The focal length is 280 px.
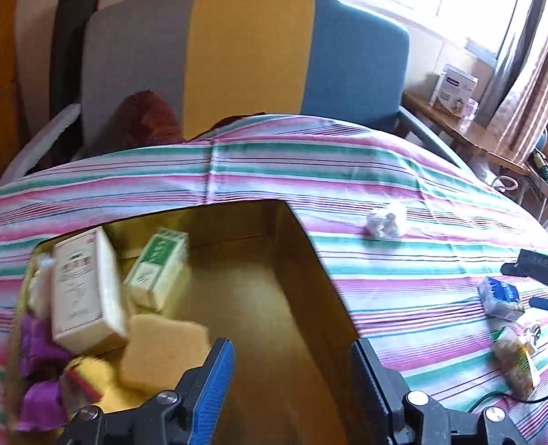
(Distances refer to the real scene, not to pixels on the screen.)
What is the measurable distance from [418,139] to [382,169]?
590 millimetres

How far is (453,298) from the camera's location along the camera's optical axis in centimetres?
29.1

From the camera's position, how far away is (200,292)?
0.823ft

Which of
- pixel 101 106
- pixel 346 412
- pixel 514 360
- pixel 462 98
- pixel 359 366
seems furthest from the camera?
pixel 462 98

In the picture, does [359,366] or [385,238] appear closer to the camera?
[359,366]

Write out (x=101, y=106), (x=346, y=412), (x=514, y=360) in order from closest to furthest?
(x=346, y=412) → (x=514, y=360) → (x=101, y=106)

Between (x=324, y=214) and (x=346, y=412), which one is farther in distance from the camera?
(x=324, y=214)

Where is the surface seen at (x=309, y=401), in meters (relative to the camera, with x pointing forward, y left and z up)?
(0.186, -0.027, -0.141)

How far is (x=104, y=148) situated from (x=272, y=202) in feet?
2.757

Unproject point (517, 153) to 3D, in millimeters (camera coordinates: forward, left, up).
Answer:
(1115, -1372, 481)

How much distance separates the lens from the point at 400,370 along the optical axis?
21.3 centimetres

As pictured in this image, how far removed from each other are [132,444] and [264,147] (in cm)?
41.8

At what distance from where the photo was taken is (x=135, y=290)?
0.206 m

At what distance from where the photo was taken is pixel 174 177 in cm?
38.1

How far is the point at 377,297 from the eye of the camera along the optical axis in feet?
0.908

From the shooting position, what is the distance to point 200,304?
0.242 meters

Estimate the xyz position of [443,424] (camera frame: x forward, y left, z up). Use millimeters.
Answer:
(50, -47, -53)

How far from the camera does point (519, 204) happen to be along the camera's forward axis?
4.334 ft

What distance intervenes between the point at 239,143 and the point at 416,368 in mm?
391

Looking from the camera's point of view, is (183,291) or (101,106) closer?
(183,291)

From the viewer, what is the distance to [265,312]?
9.62 inches

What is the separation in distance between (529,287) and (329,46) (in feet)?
2.822

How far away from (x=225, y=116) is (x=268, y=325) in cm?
77.8
